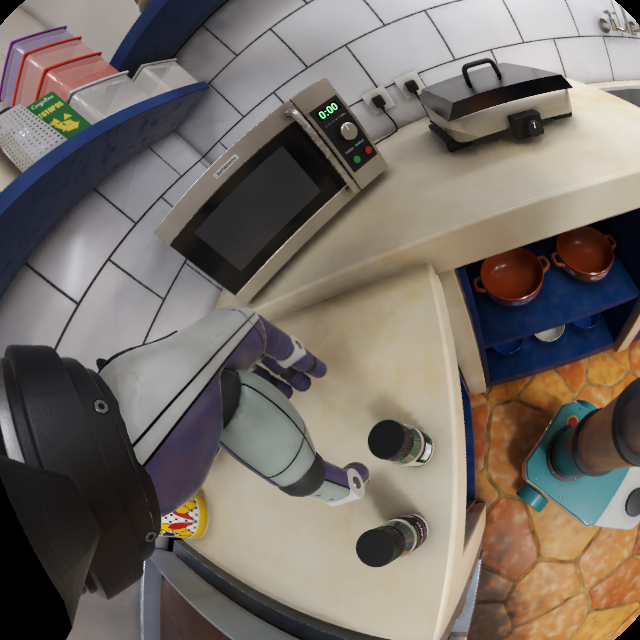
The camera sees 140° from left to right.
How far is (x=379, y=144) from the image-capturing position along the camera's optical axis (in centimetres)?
71.4

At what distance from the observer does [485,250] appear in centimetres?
37.4

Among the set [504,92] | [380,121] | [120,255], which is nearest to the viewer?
[504,92]

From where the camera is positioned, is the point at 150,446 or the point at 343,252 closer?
the point at 150,446

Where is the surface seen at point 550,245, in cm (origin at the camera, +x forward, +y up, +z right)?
(68.6, 27.9, 86.3)

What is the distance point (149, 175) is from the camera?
2.091ft

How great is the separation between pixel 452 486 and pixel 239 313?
0.937 ft

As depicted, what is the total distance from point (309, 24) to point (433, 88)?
0.44 m

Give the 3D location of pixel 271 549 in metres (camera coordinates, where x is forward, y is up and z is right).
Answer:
(0.293, -0.357, -0.076)

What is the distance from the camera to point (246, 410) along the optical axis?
75mm

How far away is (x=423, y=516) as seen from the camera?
222 mm

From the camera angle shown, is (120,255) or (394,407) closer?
(394,407)

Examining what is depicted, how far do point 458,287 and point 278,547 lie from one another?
1.920 ft

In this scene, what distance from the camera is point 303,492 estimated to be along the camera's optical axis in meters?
0.09

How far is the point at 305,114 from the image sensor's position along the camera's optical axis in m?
0.42

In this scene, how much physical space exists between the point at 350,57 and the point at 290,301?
0.79 m

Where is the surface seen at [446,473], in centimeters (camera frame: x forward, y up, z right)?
(23.8, -17.4, 14.3)

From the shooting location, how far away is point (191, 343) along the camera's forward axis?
0.07 meters

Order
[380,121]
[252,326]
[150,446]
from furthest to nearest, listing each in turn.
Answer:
[380,121] > [252,326] > [150,446]

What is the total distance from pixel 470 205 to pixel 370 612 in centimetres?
60.1

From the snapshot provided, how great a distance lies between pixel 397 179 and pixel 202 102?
0.78 metres

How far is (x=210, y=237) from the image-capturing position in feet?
1.59

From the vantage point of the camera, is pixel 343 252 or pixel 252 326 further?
pixel 343 252
